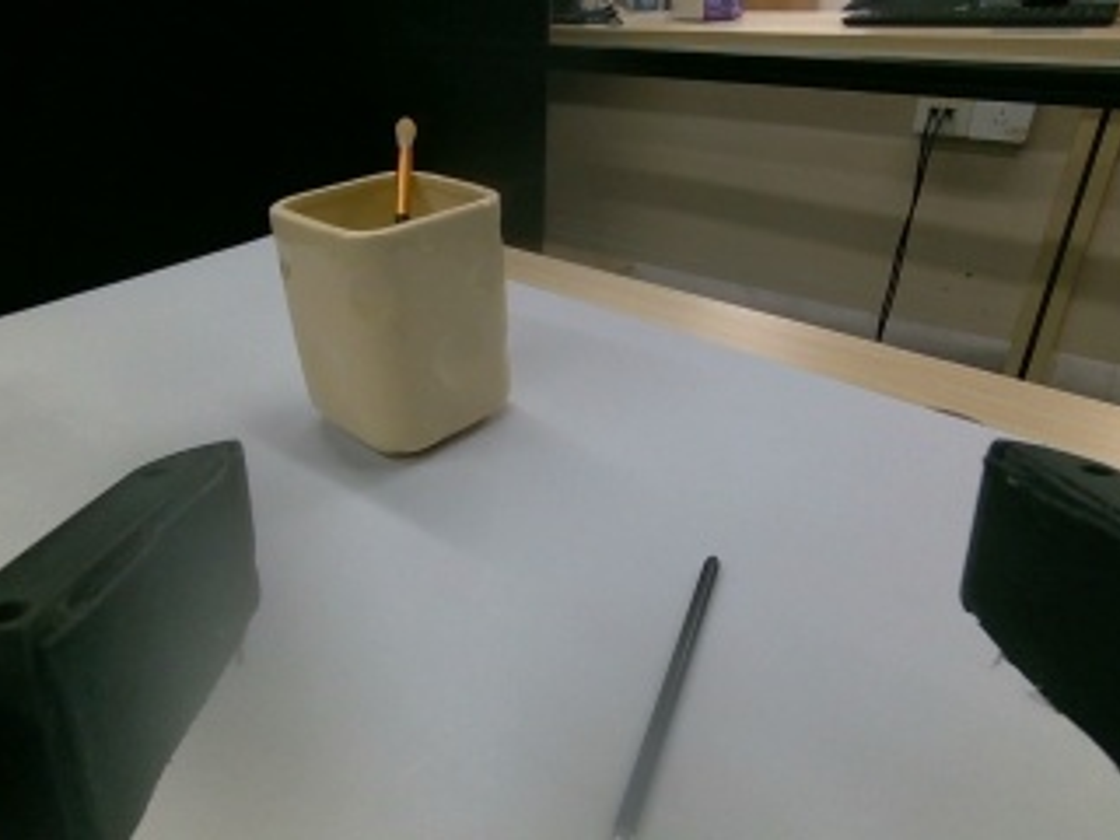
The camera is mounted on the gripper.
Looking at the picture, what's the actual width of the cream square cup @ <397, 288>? 9.7 cm
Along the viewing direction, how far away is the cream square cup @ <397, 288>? 31.1 cm
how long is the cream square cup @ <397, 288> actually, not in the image 13.6 cm
